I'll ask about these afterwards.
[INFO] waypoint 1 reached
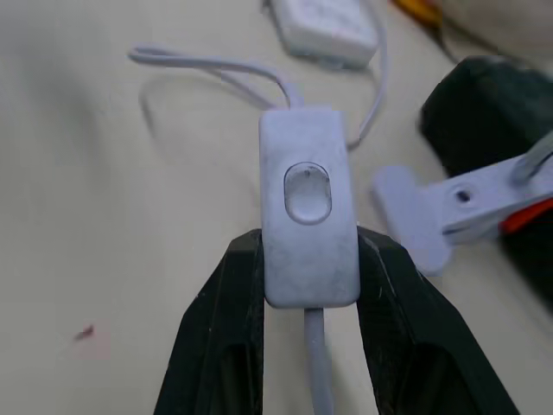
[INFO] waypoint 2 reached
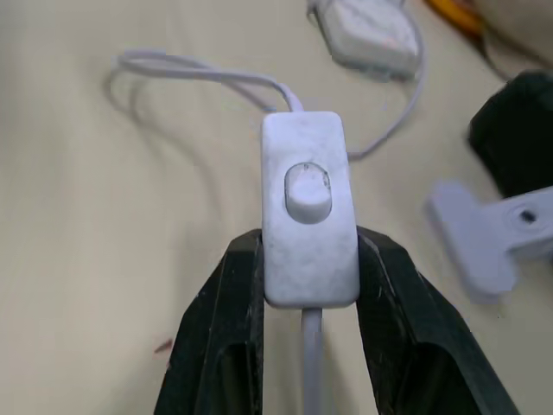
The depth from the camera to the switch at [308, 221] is 0.09 m.
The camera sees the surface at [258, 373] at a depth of 0.06 m.
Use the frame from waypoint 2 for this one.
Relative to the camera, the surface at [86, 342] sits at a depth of 0.11 m.
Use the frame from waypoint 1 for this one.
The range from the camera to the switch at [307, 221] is 0.08 m.
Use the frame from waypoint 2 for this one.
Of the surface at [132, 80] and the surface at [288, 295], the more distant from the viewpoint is the surface at [132, 80].
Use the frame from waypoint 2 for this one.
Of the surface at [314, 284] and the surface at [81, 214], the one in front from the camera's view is the surface at [314, 284].
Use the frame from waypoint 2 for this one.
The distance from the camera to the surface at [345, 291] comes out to 0.08 m.
